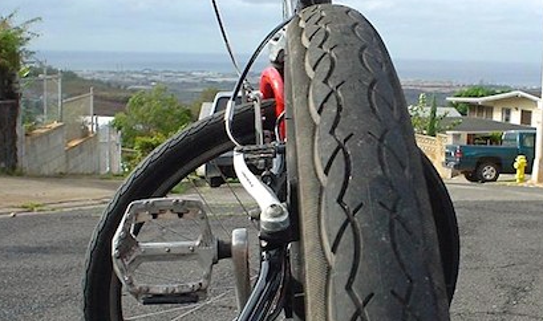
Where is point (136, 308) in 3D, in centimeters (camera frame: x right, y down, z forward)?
(-63, 69, 473)

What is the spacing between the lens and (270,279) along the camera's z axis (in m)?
2.07

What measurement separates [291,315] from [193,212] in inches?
13.1

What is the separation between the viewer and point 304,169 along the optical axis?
5.61 ft

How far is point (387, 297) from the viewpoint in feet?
4.77

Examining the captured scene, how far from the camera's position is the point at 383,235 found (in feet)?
5.00

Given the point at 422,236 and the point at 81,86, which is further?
the point at 81,86

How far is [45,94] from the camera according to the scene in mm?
19059

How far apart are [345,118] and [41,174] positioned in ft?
49.0

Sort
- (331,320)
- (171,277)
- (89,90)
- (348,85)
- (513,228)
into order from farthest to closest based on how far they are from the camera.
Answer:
(89,90) > (513,228) > (171,277) > (348,85) > (331,320)

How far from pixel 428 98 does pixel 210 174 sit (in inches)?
2273

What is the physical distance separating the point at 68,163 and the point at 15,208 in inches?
368

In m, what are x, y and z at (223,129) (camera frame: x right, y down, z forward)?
(-0.14, -0.09, 2.91)

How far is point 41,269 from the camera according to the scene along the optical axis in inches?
253

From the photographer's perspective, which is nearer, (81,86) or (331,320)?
(331,320)

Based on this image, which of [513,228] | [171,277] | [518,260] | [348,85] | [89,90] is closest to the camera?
[348,85]

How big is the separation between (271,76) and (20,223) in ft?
21.3

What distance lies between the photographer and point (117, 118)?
1592 inches

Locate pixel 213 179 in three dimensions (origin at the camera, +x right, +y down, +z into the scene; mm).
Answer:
(-188, 63, 3272)

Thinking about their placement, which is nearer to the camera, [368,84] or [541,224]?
[368,84]

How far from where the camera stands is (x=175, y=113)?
136 feet

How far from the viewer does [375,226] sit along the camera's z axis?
5.05 ft

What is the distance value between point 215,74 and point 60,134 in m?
14.7
